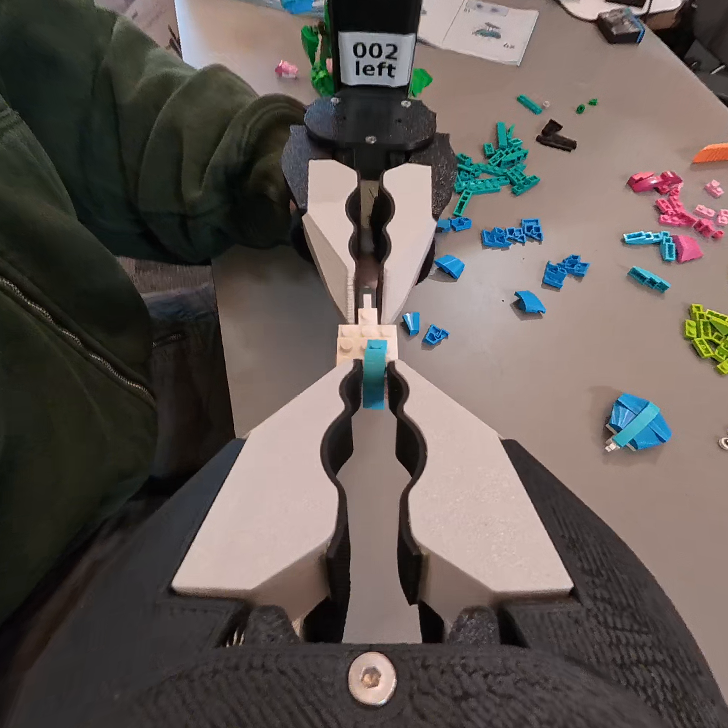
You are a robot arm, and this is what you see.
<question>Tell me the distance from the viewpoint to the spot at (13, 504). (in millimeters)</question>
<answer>229 mm</answer>
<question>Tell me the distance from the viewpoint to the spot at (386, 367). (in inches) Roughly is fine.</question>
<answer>6 in</answer>
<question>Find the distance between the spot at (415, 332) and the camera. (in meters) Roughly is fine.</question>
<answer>0.31 m</answer>
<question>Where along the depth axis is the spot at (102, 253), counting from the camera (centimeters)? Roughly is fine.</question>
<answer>33 cm</answer>
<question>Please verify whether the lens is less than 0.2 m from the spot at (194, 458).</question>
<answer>no</answer>
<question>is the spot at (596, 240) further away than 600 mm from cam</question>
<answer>no</answer>
